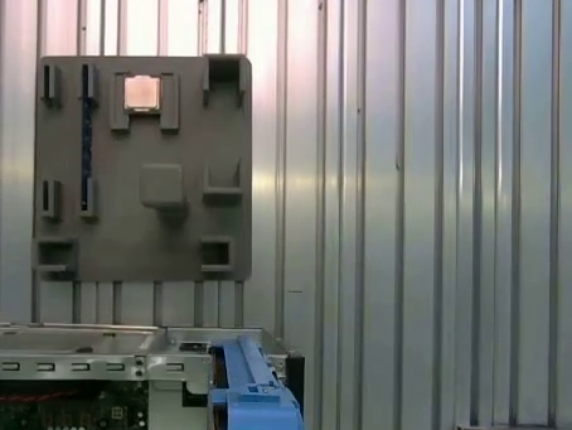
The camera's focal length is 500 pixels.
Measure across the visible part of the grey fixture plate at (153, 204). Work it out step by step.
Actual span ≈ 21.5 cm
Opposite edges: (143, 57), (143, 279)
Span in pixels = 279 - 57 = 222 px
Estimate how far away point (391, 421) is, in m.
0.495
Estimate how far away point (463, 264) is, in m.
0.498
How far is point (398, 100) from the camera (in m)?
0.499
